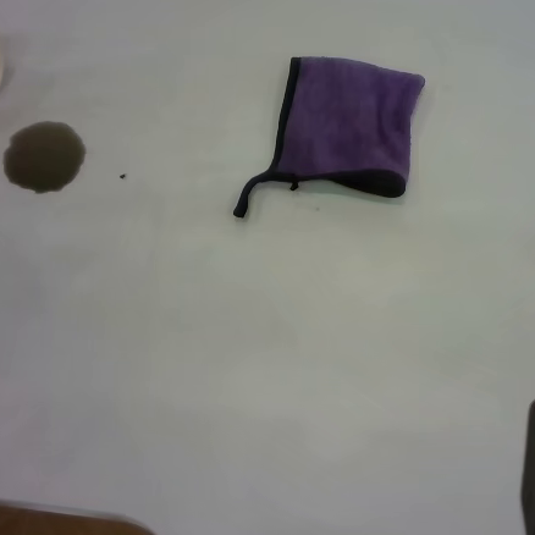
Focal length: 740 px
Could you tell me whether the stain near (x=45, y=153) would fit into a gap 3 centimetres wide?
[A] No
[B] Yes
[A] No
